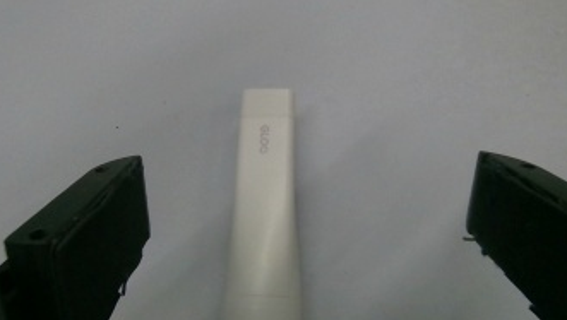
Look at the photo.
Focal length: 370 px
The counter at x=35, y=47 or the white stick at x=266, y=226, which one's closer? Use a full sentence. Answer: In the comparison between the white stick at x=266, y=226 and the counter at x=35, y=47, the closer to the camera is the white stick.
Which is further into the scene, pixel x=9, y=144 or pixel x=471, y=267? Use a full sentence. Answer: Between pixel x=9, y=144 and pixel x=471, y=267, the more distant from the lens is pixel x=9, y=144.
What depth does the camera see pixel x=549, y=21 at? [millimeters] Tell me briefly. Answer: Pixel x=549, y=21 has a depth from the camera of 166 millimeters.
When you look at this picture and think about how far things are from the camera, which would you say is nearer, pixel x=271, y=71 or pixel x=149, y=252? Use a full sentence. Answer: Of the two, pixel x=271, y=71 and pixel x=149, y=252, the one nearest the camera is pixel x=149, y=252.
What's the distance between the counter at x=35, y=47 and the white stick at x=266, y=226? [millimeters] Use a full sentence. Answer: The distance separating the counter at x=35, y=47 and the white stick at x=266, y=226 is roughly 146 millimeters.
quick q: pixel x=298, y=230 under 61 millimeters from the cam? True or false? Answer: False.
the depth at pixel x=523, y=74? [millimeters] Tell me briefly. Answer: Pixel x=523, y=74 sits 156 millimeters from the camera.
